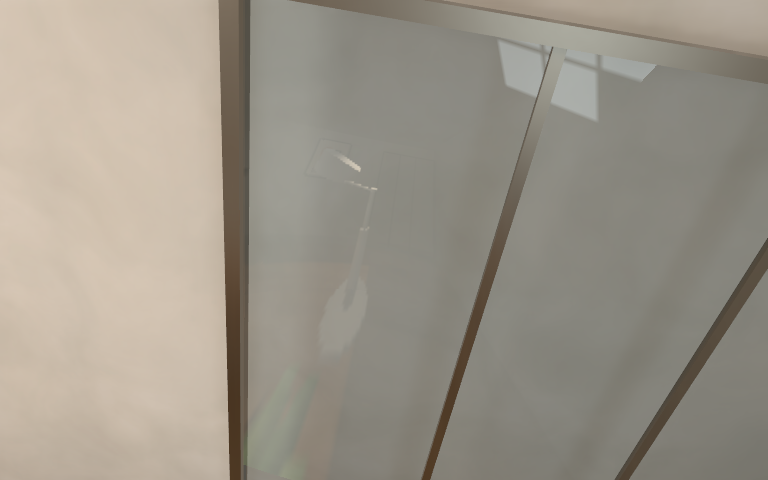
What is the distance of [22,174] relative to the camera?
114.9 cm

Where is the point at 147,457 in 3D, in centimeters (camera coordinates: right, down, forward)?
(-77.7, 71.4, 164.6)

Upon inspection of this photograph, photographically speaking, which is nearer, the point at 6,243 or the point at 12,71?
the point at 12,71

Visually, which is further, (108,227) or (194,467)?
(194,467)

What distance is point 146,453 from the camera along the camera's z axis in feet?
5.367

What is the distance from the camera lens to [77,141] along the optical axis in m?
1.089

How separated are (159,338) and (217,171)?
0.559 metres

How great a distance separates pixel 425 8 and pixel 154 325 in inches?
42.46

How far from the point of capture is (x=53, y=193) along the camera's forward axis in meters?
1.165

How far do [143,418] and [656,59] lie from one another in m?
1.618

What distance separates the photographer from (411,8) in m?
0.705

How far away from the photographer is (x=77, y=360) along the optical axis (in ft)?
4.748

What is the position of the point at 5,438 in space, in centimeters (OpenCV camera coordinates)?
(-127.5, 66.9, 168.9)

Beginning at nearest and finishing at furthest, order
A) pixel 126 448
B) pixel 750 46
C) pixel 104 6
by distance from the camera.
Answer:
pixel 750 46
pixel 104 6
pixel 126 448

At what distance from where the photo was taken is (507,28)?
2.306 ft

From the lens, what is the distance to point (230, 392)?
3.786 feet

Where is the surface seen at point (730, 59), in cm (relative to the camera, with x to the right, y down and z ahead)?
(47.6, -24.8, 68.9)

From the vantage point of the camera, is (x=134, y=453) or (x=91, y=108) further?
(x=134, y=453)

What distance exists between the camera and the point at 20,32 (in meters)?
0.983

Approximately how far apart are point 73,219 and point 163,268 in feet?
0.765

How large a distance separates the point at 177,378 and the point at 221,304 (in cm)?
33.4

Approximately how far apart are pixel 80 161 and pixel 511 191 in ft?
3.062

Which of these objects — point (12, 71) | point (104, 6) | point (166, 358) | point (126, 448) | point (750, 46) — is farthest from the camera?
point (126, 448)
